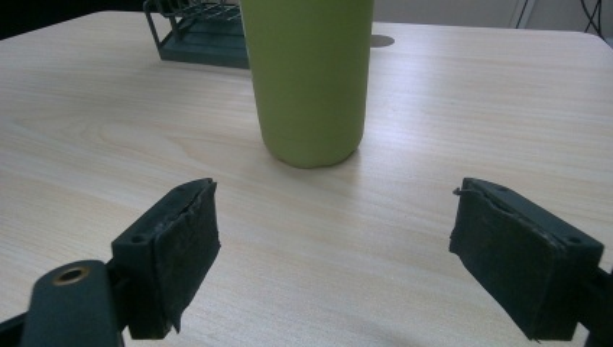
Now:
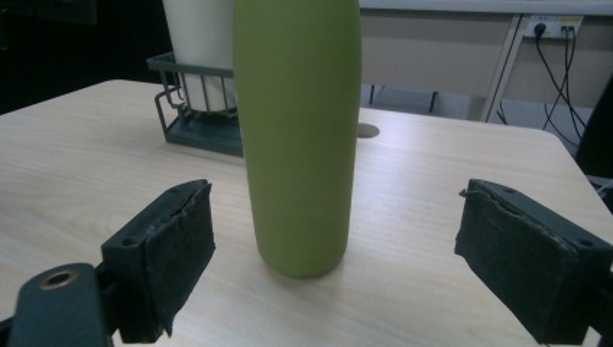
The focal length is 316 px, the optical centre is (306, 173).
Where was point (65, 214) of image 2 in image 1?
[55, 124]
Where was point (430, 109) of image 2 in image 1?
hidden
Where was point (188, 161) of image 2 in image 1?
[185, 74]
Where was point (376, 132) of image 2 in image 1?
[390, 41]
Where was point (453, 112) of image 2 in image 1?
hidden
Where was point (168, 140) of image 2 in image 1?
[163, 58]
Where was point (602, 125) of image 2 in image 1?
out of view
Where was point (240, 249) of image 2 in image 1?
[244, 146]
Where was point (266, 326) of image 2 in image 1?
[275, 211]
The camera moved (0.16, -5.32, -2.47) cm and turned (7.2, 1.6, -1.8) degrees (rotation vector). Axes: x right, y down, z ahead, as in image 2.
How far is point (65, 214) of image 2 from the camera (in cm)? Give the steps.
In image 1: (55, 124)
Lens distortion: small
Corrected for the turn = (55, 124) rotated by (-7.2, -1.6, 1.8) degrees = (45, 155)
Disparity in y = 155 - 214 = -59 px
Pixels from centre = 155 - 173 = -18 px
Depth = (focal length * move down - pixels from centre * move ahead) / disparity = (316 * (-5.32) - (-18) * (-2.47)) / (-59) = (-1681.12 - 44.46) / (-59) = -1725.58 / (-59) = 29.2 cm
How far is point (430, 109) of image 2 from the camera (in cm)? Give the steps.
In image 1: hidden, so can't triangulate
Depth by eye ≈ 218.6 cm
